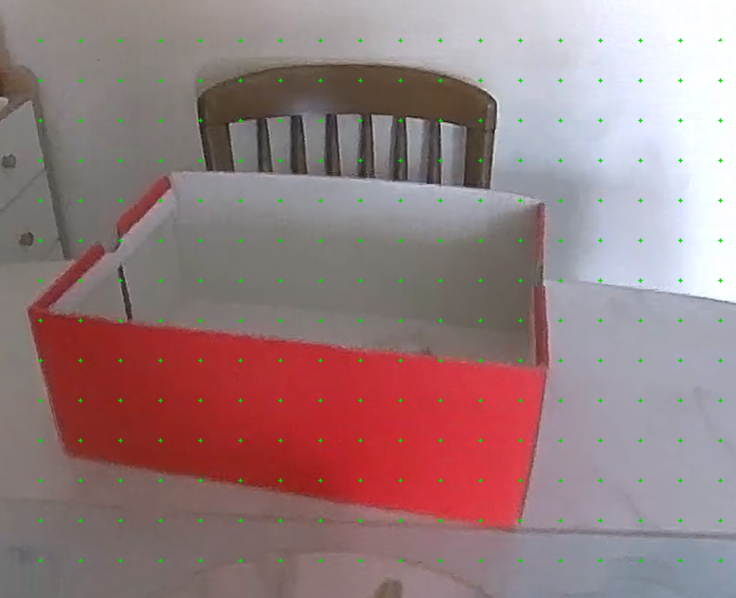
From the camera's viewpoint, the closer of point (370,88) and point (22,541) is point (22,541).
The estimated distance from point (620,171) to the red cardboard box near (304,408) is 41 in.
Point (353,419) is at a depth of 16 in.
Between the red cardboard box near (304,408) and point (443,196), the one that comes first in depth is the red cardboard box near (304,408).
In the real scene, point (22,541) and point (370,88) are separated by 38 in, point to point.
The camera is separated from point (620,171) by 51 in.
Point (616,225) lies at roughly 53 in from the camera.
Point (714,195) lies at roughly 51 in from the camera.
